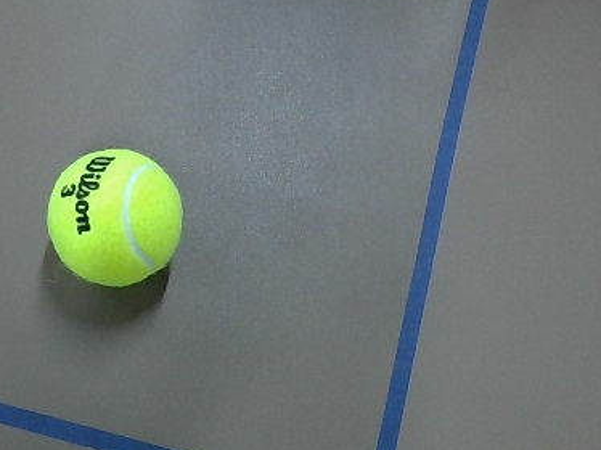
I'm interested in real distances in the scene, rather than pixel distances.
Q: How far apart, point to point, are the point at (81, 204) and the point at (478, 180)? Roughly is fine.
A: Just about 9 in.
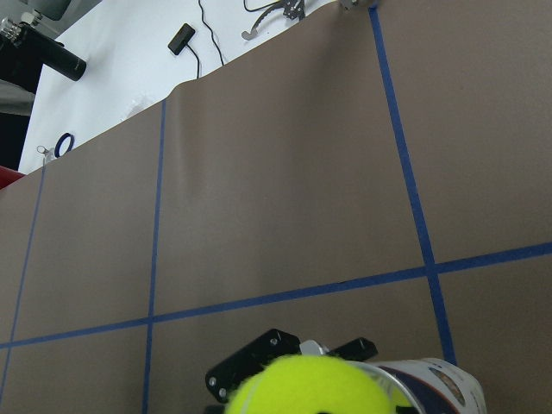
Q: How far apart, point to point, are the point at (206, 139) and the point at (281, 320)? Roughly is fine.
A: Just about 12 in.
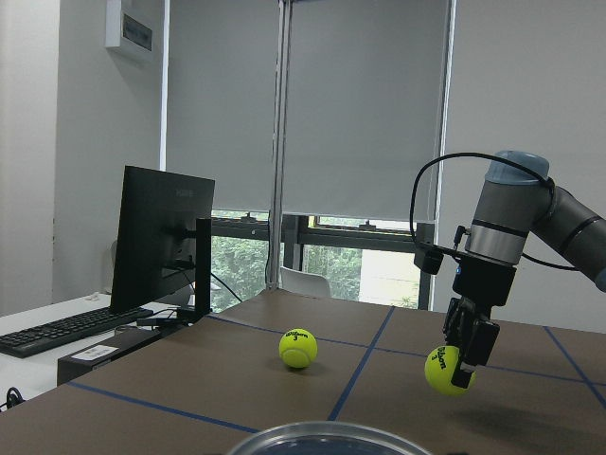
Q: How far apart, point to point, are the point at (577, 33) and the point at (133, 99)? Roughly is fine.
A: Just about 93 in.
